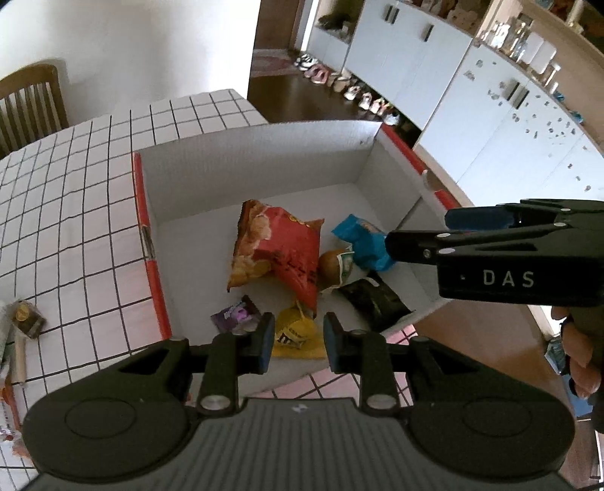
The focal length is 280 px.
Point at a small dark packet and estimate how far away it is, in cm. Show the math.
Position in the image: (372, 297)
Endpoints: (360, 313), (389, 287)
Size in the image = sqrt((389 - 360)^2 + (313 - 287)^2) = 39 px
True size: about 3.9 cm
Depth = focal length * true size / size in the image = 280 * 3.9 / 39 = 28.0 cm
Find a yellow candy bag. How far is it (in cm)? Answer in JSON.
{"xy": [298, 338], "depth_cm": 22.8}
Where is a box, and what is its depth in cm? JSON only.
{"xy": [317, 169], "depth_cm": 33.7}
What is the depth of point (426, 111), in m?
1.59
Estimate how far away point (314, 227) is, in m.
0.27
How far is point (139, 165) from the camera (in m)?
0.20
